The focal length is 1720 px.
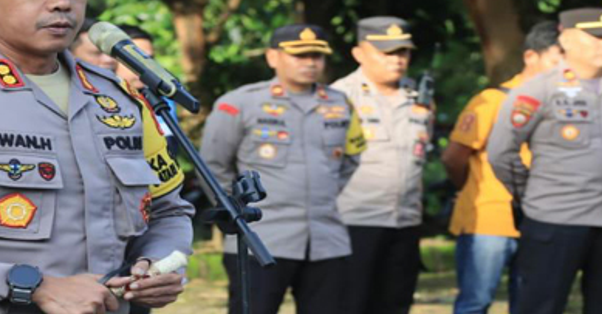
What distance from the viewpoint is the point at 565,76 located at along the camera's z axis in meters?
8.33

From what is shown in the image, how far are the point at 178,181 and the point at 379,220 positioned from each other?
5076 millimetres

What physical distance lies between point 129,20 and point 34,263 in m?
21.3

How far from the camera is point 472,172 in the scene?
9813 millimetres

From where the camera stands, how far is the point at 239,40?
91.6 feet

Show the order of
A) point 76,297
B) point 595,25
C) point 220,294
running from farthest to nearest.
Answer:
point 220,294
point 595,25
point 76,297

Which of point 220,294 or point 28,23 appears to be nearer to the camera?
point 28,23

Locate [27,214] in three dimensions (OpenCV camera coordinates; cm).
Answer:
(-58, 12, 362)

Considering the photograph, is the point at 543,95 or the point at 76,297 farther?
the point at 543,95

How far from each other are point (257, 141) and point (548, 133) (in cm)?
140

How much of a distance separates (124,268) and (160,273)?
0.11 metres

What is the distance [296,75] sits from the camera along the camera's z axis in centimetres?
829

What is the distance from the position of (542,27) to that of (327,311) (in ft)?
8.09

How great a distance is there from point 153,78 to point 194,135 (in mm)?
13164

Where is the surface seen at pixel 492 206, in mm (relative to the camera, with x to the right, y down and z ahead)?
(1076, 278, 9663)

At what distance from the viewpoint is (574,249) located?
826cm

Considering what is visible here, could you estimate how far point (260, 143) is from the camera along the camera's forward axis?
8.17 metres

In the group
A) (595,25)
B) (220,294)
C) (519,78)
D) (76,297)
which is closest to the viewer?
(76,297)

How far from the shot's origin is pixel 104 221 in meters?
3.74

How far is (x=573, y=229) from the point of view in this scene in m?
8.23

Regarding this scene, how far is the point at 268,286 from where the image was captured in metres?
7.98

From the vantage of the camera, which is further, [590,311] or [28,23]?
[590,311]

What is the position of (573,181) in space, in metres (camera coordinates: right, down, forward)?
(1.30, 0.12, 8.24)
